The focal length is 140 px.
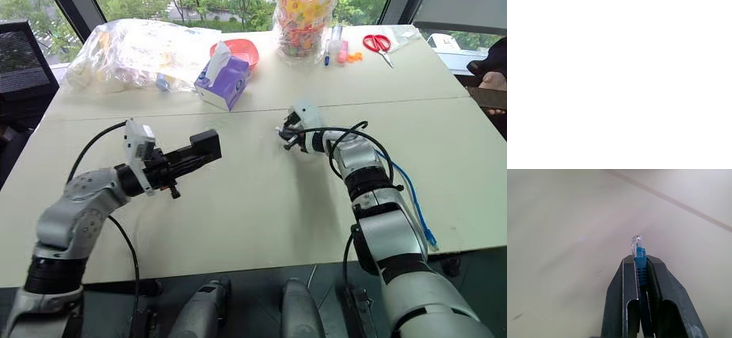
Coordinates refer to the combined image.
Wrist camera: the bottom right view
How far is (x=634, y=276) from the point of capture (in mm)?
66

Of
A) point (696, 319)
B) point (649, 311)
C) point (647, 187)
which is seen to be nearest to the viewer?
point (696, 319)

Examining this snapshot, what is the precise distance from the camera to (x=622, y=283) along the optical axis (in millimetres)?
63

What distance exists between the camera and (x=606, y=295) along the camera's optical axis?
6.4 cm

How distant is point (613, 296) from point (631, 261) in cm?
2.3

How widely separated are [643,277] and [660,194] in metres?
0.094

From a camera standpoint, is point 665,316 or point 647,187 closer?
point 665,316

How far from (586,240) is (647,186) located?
8.4 cm

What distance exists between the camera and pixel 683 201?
13.2 cm

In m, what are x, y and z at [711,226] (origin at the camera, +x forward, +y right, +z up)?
(0.120, 0.082, 0.024)

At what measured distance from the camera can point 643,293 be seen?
0.078 meters

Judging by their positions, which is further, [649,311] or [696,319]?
[649,311]

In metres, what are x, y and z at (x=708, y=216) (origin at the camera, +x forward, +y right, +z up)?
(0.125, 0.082, 0.034)

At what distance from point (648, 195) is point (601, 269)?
0.088m

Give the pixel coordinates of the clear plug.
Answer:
[636,244]

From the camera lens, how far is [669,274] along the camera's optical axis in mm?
66

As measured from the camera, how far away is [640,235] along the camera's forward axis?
0.354 ft

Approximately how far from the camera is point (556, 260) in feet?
0.340
